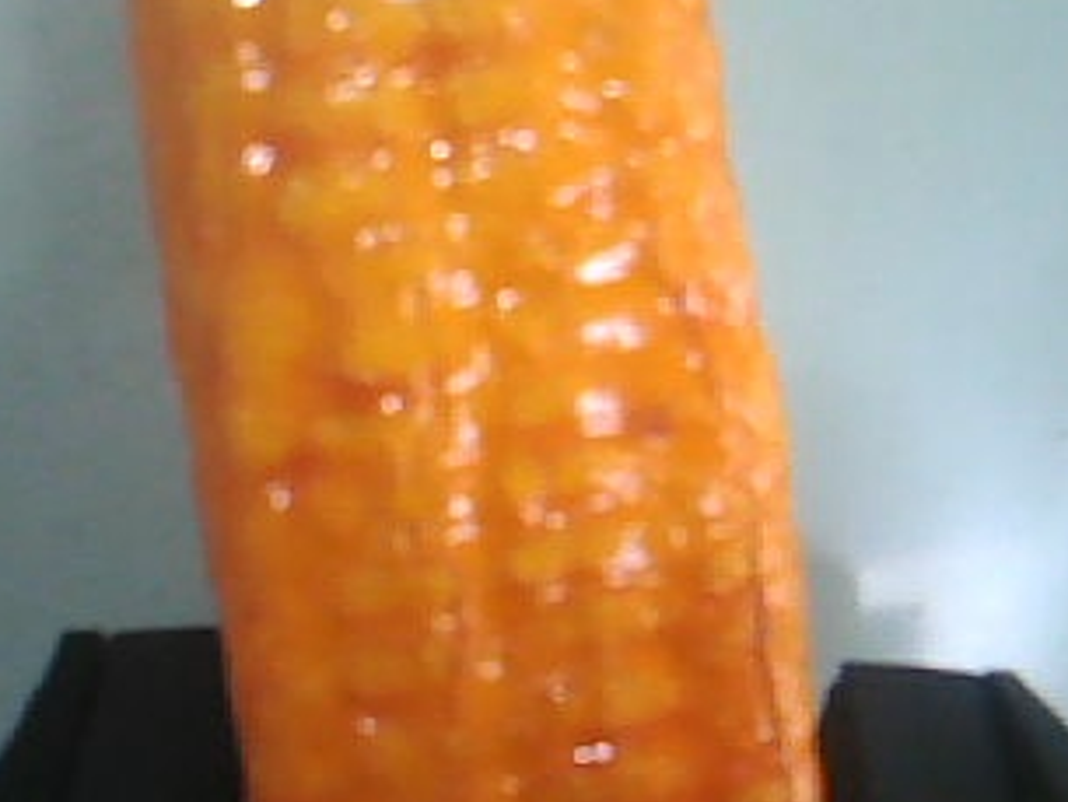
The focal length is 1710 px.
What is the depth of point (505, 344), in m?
0.089
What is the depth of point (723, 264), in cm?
9.4
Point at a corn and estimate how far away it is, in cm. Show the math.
Location: (481, 379)
Edge pixels: (196, 484), (779, 407)
Size in pixels = √((779 − 196)² + (484 − 407)²) = 588 px
Physical size ≈ 3.2 cm
Depth = focal length × physical size ÷ size in pixels = 1710 × 3.2 ÷ 588 = 9.3 cm
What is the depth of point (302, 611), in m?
0.089
